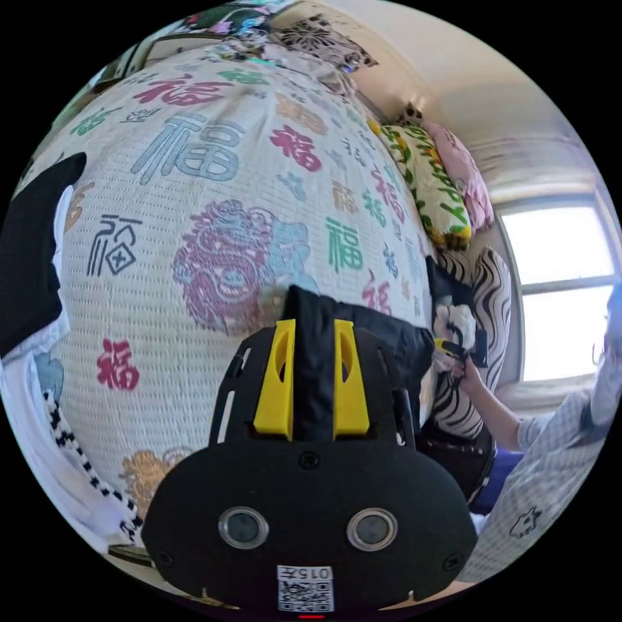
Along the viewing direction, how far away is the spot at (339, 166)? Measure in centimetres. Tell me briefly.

The camera is 37.0 centimetres from the spot at (339, 166).

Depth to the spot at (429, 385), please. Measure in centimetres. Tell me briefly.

Looks like 66.4 centimetres.

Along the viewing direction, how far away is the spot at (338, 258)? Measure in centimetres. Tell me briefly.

That's 31.8 centimetres.

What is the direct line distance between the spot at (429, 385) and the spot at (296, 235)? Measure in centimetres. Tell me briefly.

About 78.5 centimetres apart.

